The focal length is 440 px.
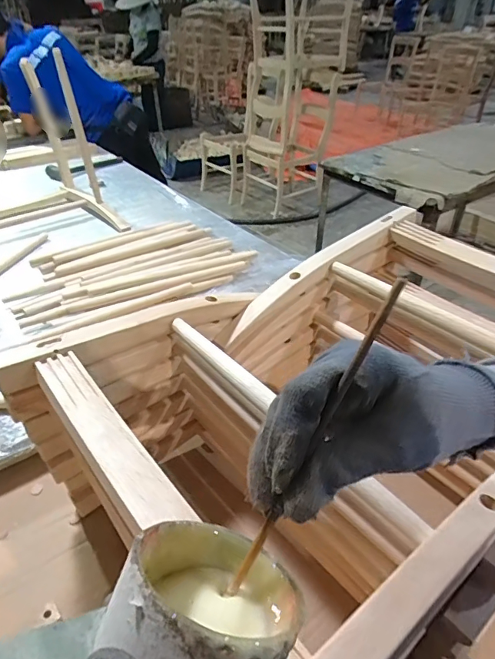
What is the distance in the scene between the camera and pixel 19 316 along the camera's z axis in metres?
1.007

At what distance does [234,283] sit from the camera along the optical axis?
1094mm

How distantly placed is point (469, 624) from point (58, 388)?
0.475 metres

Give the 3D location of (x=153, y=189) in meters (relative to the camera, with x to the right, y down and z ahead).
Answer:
(-0.384, -0.572, 1.807)

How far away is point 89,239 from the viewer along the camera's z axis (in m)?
1.550

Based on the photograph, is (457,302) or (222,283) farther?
(222,283)

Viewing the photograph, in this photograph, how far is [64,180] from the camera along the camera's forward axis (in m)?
1.758

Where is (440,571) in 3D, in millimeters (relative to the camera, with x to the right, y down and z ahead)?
(145, 182, 332)

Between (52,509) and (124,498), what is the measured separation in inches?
16.12

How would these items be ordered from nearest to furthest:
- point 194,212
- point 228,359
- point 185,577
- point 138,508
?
point 185,577, point 138,508, point 228,359, point 194,212

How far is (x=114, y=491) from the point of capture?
384mm

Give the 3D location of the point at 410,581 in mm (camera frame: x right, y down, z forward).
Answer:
(119, 185, 325)

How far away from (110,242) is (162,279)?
12.09 inches

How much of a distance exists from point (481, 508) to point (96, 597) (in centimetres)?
49.3

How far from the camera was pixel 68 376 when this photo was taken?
495 millimetres

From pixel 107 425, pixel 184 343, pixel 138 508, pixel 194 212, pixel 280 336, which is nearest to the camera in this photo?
pixel 138 508

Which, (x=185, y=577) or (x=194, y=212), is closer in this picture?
(x=185, y=577)

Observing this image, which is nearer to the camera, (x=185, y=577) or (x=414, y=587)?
(x=185, y=577)

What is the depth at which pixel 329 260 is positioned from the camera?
2.442 feet

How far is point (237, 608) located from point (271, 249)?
112.2 cm

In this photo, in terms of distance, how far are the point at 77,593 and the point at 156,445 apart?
226 millimetres

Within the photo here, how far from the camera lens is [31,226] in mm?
1489

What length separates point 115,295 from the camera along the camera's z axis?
101.8 cm
